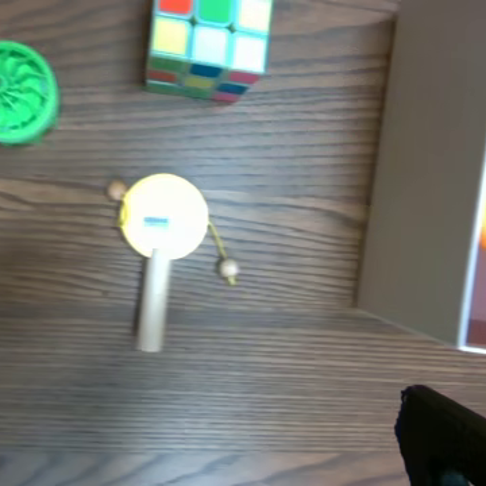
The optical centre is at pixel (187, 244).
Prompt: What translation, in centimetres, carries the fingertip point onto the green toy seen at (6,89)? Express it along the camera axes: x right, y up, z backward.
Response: (-9.3, 11.4, -13.1)

